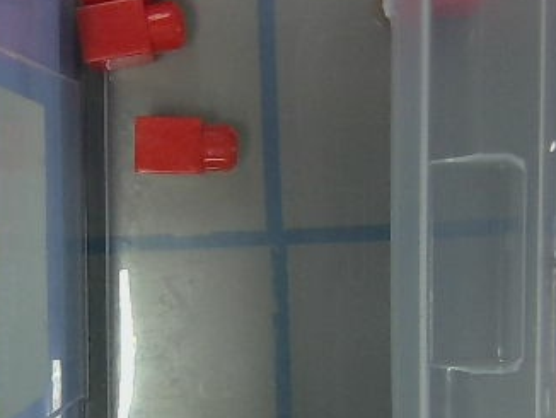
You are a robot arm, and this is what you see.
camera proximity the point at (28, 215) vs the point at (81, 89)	The point at (28, 215)
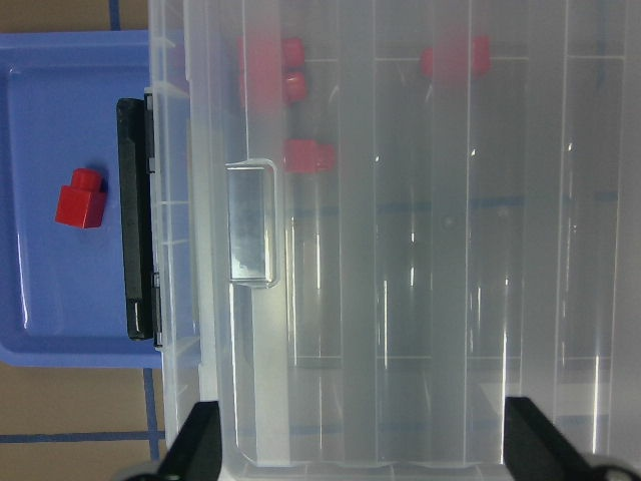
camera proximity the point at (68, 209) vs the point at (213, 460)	The point at (213, 460)
